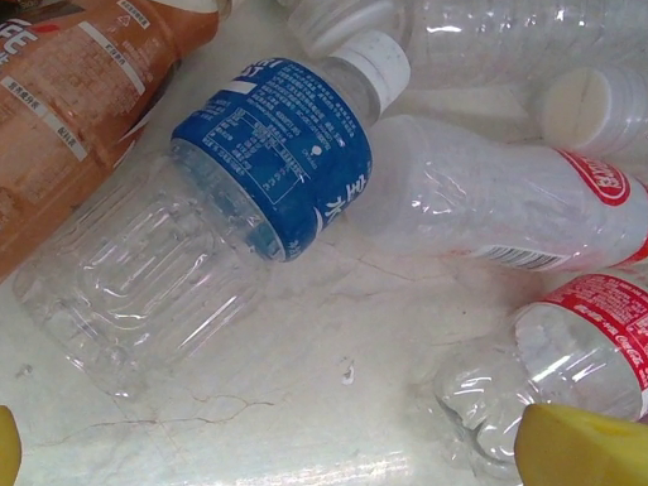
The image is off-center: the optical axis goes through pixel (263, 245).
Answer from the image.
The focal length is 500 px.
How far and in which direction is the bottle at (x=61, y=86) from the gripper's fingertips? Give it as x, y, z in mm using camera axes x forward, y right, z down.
(55, -61, -83)
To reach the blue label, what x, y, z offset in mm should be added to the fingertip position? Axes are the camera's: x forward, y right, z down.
(64, 6, -71)
